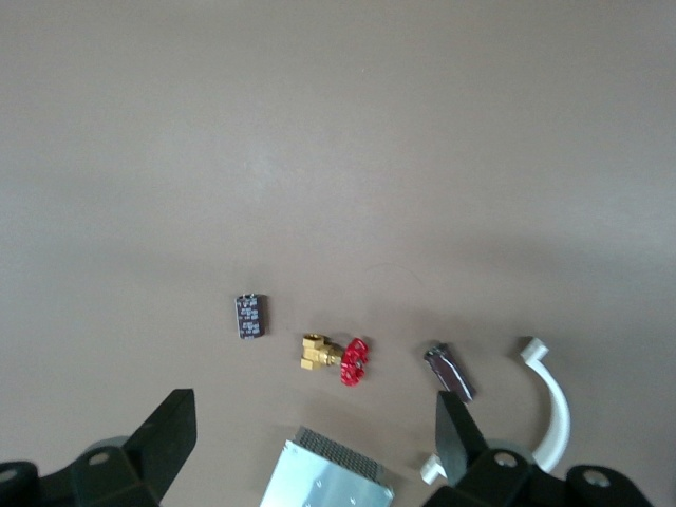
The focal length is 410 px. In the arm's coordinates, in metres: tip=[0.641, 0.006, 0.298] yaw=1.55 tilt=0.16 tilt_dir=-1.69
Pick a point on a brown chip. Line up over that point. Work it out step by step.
Brown chip: pixel (449, 369)
Where the gripper would land: (375, 293)
Offset right in the picture ≈ 0.080 m
Offset up in the picture ≈ -0.076 m
Picture right, in the arm's axes = (cos(yaw), sin(yaw)) = (cos(1.55), sin(1.55)) = (0.021, 1.000)
Picture up, in the arm's axes = (-sin(yaw), cos(yaw)) = (-1.000, 0.021)
Move = offset right · picture right + offset up · picture up = 0.080 · (0.021, 1.000) + (-0.076) · (-1.000, 0.021) = (0.078, 0.078) m
Goal = tip + move = (0.641, 0.006) + (0.078, 0.078) = (0.719, 0.084) m
Distance to move = √(0.078² + 0.078²) = 0.110 m
Lined up before the move (within 0.02 m)? 0.110 ≥ 0.02, so no
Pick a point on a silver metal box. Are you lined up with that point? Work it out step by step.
Silver metal box: pixel (327, 481)
Where the gripper would land: (375, 293)
Offset right in the picture ≈ -0.052 m
Offset up in the picture ≈ -0.206 m
Picture right, in the arm's axes = (cos(yaw), sin(yaw)) = (cos(1.55), sin(1.55)) = (0.021, 1.000)
Picture up, in the arm's axes = (-sin(yaw), cos(yaw)) = (-1.000, 0.021)
Move = offset right · picture right + offset up · picture up = -0.052 · (0.021, 1.000) + (-0.206) · (-1.000, 0.021) = (0.205, -0.056) m
Goal = tip + move = (0.641, 0.006) + (0.205, -0.056) = (0.846, -0.050) m
Distance to move = √(0.205² + (-0.056)²) = 0.213 m
Lined up (within 0.02 m)? 0.213 ≥ 0.02, so no
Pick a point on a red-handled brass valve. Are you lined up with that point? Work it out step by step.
Red-handled brass valve: pixel (336, 356)
Where the gripper would land: (375, 293)
Offset right in the picture ≈ -0.041 m
Offset up in the picture ≈ -0.066 m
Picture right, in the arm's axes = (cos(yaw), sin(yaw)) = (cos(1.55), sin(1.55)) = (0.021, 1.000)
Picture up, in the arm's axes = (-sin(yaw), cos(yaw)) = (-1.000, 0.021)
Move = offset right · picture right + offset up · picture up = -0.041 · (0.021, 1.000) + (-0.066) · (-1.000, 0.021) = (0.065, -0.042) m
Goal = tip + move = (0.641, 0.006) + (0.065, -0.042) = (0.706, -0.036) m
Distance to move = √(0.065² + (-0.042)²) = 0.077 m
Lined up (within 0.02 m)? 0.077 ≥ 0.02, so no
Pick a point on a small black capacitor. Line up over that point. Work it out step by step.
Small black capacitor: pixel (249, 316)
Where the gripper would land: (375, 293)
Offset right in the picture ≈ -0.140 m
Offset up in the picture ≈ -0.024 m
Picture right, in the arm's axes = (cos(yaw), sin(yaw)) = (cos(1.55), sin(1.55)) = (0.021, 1.000)
Picture up, in the arm's axes = (-sin(yaw), cos(yaw)) = (-1.000, 0.021)
Move = offset right · picture right + offset up · picture up = -0.140 · (0.021, 1.000) + (-0.024) · (-1.000, 0.021) = (0.021, -0.141) m
Goal = tip + move = (0.641, 0.006) + (0.021, -0.141) = (0.662, -0.135) m
Distance to move = √(0.021² + (-0.141)²) = 0.143 m
Lined up before the move (within 0.02 m)? 0.143 ≥ 0.02, so no
